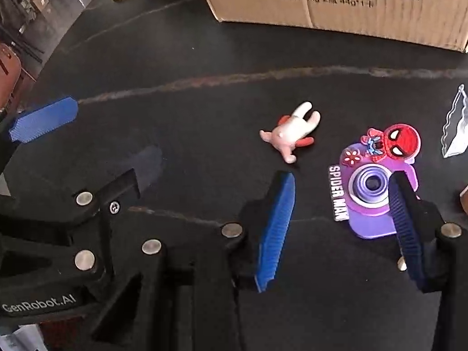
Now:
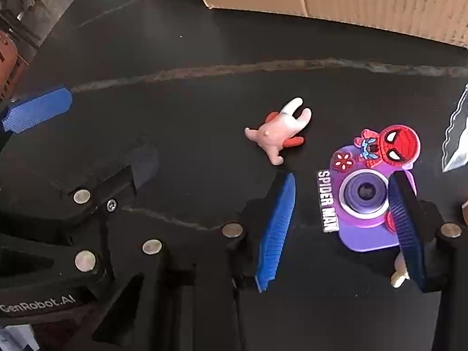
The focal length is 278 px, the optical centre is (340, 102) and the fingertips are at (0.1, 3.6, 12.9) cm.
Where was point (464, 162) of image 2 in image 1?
[461, 151]
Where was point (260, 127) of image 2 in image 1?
[274, 129]
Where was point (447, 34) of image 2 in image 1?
[442, 39]
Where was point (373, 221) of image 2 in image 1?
[380, 209]
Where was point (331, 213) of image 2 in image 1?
[341, 203]
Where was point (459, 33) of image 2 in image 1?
[453, 38]
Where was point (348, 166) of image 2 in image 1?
[356, 161]
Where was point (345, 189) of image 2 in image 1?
[353, 182]
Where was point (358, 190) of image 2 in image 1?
[365, 182]
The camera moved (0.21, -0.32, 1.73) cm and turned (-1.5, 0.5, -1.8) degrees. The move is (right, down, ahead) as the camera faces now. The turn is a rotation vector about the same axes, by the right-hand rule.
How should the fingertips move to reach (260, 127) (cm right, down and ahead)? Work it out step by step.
Same point in image 1: (274, 129)
Lens distortion: small
Corrected for the turn = (274, 129) rotated by (1.5, -0.5, 1.8) degrees = (271, 120)
Disparity in x = 271 - 260 = 11 px
Pixels from centre = 271 - 340 = -69 px
Depth = (focal length * move right - pixels from centre * move ahead) / disparity = (278 * 0.21 - (-69) * 1.73) / 11 = (58.38 - (-119.37)) / 11 = 177.75 / 11 = 16.2 cm
Right of the camera ≈ -4.8 cm
Down from the camera ≈ 1.5 cm
From the fingertips = (right, down, depth) - fingertips = (-4.8, 1.5, 16.2) - (0.1, 3.6, 12.9) = (-4.9, -2.1, 3.3) cm
Is that point where the fingertips would close? no
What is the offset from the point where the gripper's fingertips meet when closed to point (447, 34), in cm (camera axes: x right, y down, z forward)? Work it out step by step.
Same point in image 1: (442, 39)
Lens distortion: too large to triangulate
Depth by eye ≈ 18.1 cm
Right of the camera ≈ 7.6 cm
Down from the camera ≈ -4.8 cm
From the fingertips = (right, down, depth) - fingertips = (7.6, -4.8, 18.1) - (0.1, 3.6, 12.9) = (7.5, -8.4, 5.2) cm
Is that point where the fingertips would close? no
